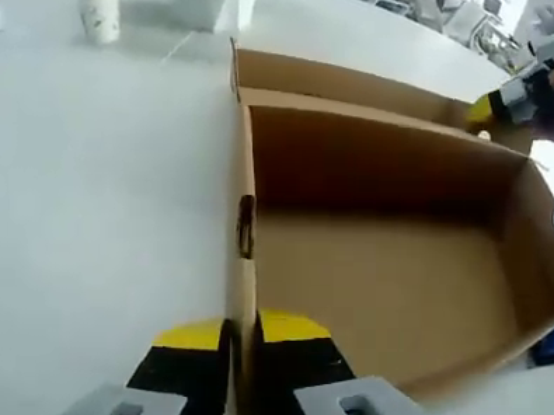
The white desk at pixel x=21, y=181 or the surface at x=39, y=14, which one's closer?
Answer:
the white desk at pixel x=21, y=181
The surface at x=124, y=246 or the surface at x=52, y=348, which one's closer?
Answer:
the surface at x=52, y=348
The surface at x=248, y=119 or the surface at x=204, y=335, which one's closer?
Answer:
the surface at x=204, y=335
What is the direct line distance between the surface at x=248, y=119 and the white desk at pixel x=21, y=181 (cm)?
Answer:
20.9 cm
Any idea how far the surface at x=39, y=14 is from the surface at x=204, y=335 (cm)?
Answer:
73.4 cm
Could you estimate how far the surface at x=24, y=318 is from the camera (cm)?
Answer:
13.2 cm
